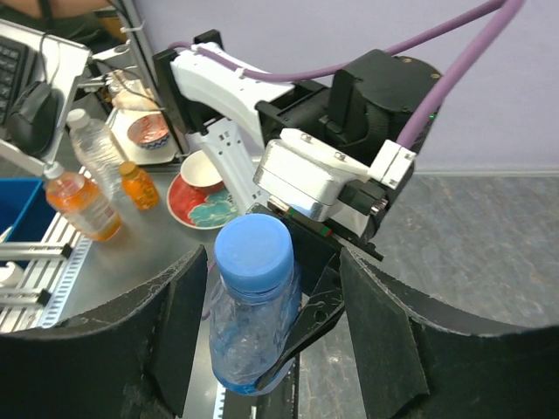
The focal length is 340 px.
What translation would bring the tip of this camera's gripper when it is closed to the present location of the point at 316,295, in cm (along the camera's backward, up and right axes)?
(-5.9, -3.1, 2.5)

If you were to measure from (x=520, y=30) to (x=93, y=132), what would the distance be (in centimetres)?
83.9

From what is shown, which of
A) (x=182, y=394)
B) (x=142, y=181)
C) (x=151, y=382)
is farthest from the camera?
(x=142, y=181)

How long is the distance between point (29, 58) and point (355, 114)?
0.520 m

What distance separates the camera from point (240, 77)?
1.166ft

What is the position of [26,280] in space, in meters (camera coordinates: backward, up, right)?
(-0.720, -0.150, -0.536)

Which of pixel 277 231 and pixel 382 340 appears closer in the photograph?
pixel 382 340

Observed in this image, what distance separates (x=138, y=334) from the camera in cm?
7.6

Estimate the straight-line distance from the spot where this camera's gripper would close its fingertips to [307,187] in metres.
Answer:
0.036

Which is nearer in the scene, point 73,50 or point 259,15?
point 73,50

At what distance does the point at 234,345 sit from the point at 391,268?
21.69 inches

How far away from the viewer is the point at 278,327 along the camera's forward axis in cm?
18.7

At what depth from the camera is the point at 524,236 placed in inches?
27.17

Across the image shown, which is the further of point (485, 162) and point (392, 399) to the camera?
point (485, 162)

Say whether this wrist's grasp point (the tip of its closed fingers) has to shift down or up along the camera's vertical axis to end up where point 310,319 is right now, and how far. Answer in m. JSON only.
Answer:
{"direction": "down", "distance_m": 0.048}

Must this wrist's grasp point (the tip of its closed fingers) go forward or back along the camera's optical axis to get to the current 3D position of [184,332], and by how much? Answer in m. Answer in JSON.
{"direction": "back", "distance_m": 0.036}

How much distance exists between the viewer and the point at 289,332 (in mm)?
219

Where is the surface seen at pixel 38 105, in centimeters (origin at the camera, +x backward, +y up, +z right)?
(-46.4, 14.5, -32.9)

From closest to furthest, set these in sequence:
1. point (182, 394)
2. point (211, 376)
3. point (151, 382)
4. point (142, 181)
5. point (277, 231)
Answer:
point (151, 382)
point (182, 394)
point (277, 231)
point (211, 376)
point (142, 181)

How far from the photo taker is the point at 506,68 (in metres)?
0.657

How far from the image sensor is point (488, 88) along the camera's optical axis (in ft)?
2.272

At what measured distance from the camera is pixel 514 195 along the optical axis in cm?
75.3

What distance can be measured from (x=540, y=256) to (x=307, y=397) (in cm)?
52.5

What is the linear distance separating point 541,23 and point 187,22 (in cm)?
62.8

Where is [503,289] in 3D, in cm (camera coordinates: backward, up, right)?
(-62.9, -14.7, 42.0)

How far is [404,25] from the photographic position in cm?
60.7

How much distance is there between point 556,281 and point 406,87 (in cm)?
64.6
